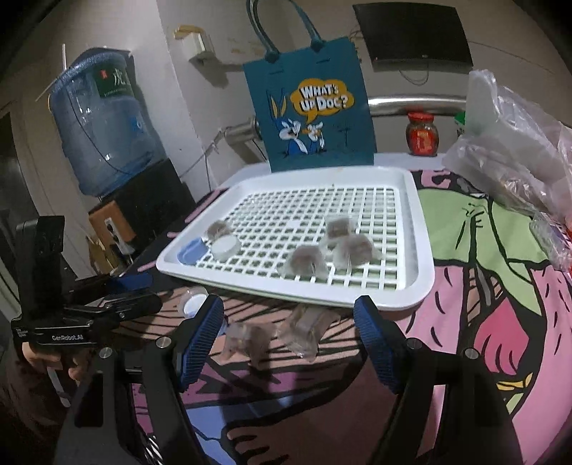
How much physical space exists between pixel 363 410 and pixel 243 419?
84 mm

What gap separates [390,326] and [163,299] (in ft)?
0.882

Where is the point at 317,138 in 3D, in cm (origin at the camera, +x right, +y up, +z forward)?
(6.9, 23.2, 46.1)

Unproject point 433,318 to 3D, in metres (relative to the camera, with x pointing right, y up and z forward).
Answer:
(0.119, -0.063, 0.142)

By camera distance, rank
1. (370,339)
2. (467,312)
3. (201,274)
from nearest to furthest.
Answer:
(370,339)
(467,312)
(201,274)

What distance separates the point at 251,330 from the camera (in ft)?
0.542

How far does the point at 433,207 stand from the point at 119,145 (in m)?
0.645

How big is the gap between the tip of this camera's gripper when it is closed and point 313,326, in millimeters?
40

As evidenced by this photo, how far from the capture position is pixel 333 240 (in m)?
0.216

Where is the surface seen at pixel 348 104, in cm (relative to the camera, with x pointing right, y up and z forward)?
(12.7, 28.4, 38.6)

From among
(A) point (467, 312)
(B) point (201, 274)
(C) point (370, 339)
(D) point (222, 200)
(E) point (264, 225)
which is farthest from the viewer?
(D) point (222, 200)

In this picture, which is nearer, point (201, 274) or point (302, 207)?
point (201, 274)

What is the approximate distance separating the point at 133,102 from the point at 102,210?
0.953 feet

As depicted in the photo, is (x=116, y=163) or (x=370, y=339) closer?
(x=370, y=339)

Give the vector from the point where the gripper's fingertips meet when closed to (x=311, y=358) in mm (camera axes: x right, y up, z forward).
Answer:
(17, -54, 22)

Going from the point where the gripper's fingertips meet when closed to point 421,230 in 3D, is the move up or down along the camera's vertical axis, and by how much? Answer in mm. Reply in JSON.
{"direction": "up", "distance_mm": 46}

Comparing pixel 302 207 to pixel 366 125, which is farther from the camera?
pixel 366 125

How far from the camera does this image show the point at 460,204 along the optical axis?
242mm

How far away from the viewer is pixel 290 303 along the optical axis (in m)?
0.201

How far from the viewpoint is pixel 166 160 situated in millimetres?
523

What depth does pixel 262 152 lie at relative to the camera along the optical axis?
784mm

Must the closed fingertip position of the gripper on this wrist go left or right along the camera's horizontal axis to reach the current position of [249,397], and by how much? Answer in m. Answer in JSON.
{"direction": "left", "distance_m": 0.030}

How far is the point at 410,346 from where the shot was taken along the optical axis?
0.069m

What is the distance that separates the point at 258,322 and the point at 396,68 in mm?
1647

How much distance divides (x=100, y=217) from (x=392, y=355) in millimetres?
629

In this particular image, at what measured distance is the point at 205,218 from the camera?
0.336 m

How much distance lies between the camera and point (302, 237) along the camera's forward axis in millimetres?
258
